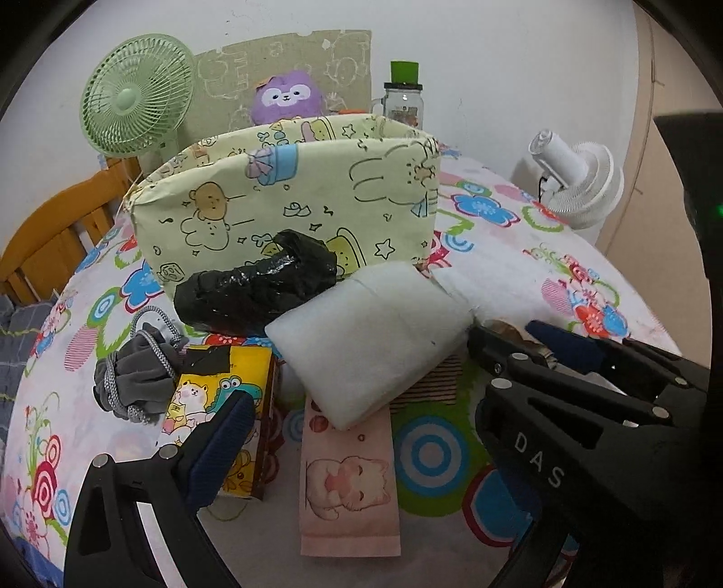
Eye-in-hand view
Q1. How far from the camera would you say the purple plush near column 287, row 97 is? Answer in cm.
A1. 37.9

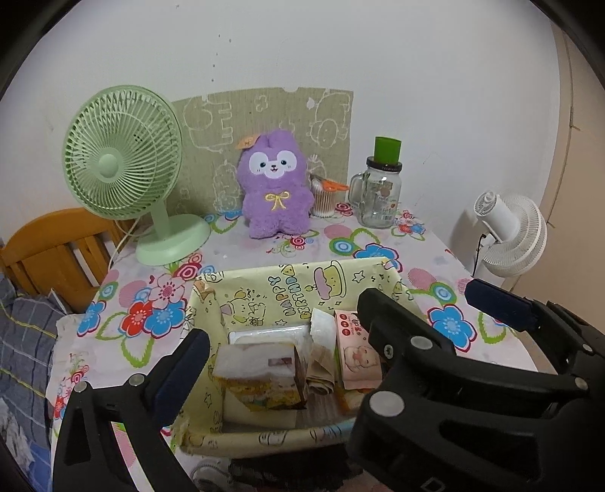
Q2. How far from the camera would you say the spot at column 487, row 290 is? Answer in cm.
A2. 11.7

